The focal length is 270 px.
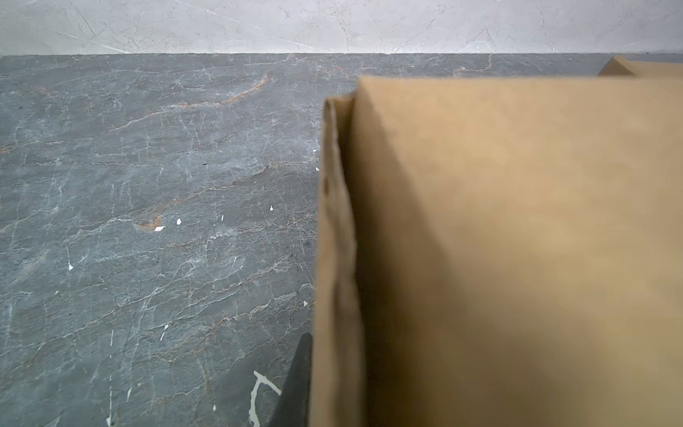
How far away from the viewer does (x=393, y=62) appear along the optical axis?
1.224ft

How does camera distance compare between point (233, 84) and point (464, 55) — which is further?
point (464, 55)

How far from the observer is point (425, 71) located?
0.367 meters

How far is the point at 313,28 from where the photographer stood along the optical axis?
377 mm

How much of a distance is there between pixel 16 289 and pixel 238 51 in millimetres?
334

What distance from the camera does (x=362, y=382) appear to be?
67mm

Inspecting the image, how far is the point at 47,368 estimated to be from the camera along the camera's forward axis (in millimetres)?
147

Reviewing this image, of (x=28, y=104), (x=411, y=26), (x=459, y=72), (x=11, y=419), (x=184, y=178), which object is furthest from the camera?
(x=411, y=26)

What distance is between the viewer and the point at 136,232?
198 millimetres

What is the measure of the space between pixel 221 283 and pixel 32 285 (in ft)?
0.407

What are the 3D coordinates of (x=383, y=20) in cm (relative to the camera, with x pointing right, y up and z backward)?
(6.1, 26.6, -38.7)

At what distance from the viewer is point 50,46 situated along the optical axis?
33.8 centimetres

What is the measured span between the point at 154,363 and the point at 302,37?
39.9 cm

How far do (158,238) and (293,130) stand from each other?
15.7 centimetres

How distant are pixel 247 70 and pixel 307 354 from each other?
0.348m

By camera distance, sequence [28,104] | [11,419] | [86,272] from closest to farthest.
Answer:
1. [11,419]
2. [86,272]
3. [28,104]

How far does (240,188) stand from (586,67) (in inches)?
20.51

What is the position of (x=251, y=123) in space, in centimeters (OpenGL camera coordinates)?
(-9.8, 9.1, -27.9)

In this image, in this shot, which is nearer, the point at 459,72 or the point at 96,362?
the point at 96,362

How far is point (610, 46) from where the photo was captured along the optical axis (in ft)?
1.582

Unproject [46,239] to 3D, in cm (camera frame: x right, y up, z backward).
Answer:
(-22.0, -1.8, -18.8)

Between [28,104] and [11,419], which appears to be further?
[28,104]

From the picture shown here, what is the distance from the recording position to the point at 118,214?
20.5cm
